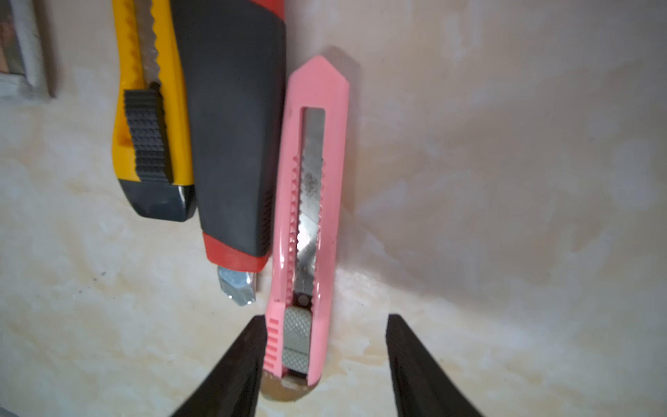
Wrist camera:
Prompt: With only leftward moves allowed in the camera's view, which of the yellow knife at (155, 108) or the pink knife at (306, 202) should be moved to close the gap between them?
Response: The pink knife.

Prompt: Which way would a fan aimed from the pink knife at (306, 202) at the yellow knife at (155, 108) push the air, right or left as seen by the camera?
Response: Left.

